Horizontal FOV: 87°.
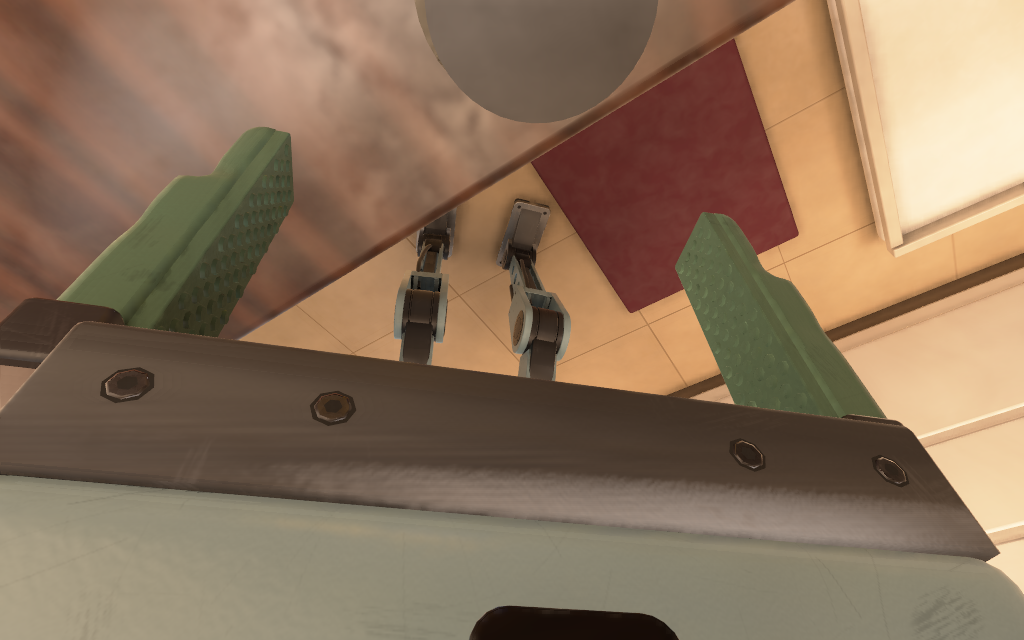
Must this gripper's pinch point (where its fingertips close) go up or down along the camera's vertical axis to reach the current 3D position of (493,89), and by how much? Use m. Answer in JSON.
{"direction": "up", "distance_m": 0.068}

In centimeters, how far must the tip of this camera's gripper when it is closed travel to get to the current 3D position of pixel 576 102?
11.3

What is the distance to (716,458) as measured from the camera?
0.216ft

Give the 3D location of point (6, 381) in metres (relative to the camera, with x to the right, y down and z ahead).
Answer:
(-0.061, 0.007, 0.064)

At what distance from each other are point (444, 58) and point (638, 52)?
0.081 m

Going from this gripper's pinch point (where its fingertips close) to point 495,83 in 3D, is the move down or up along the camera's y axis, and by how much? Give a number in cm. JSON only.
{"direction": "up", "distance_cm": 7.0}

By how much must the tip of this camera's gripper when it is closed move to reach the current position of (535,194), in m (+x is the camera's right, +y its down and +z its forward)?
(0.060, -0.274, 1.160)

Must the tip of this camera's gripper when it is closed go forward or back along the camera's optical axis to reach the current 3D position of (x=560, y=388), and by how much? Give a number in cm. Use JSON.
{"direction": "back", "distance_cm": 8.0}

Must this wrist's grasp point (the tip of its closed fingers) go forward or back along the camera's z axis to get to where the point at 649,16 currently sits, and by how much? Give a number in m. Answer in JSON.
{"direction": "forward", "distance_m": 0.066}

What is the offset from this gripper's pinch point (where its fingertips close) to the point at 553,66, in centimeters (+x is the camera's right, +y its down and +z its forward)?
(2.0, -7.5, 7.8)

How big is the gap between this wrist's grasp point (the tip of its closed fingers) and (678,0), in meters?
0.186

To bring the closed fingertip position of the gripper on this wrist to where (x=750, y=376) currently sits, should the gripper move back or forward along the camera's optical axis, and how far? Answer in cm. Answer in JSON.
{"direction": "back", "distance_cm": 3.0}

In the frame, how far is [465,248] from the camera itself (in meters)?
1.406

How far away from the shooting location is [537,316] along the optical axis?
3.158 feet

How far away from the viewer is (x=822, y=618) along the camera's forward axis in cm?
5.2

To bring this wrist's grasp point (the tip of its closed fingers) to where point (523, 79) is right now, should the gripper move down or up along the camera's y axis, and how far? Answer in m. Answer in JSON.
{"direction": "up", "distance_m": 0.071}

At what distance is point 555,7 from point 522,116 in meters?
0.045

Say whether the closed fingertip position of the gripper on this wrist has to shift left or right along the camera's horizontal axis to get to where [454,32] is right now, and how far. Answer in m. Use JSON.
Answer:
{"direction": "left", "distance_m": 0.021}

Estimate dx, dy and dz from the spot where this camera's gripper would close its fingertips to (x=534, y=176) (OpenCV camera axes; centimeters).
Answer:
(5.6, -30.9, 112.9)

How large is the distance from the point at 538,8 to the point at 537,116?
0.140 ft
